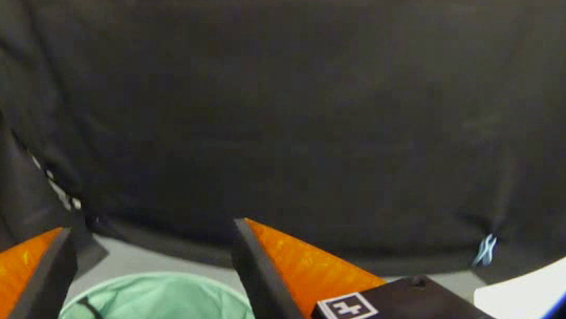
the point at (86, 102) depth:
28.9 inches
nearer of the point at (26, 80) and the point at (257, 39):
the point at (257, 39)
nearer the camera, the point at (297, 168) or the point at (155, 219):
the point at (297, 168)
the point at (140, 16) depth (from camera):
22.3 inches
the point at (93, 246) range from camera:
50.2 inches
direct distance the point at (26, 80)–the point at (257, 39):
27.0 inches
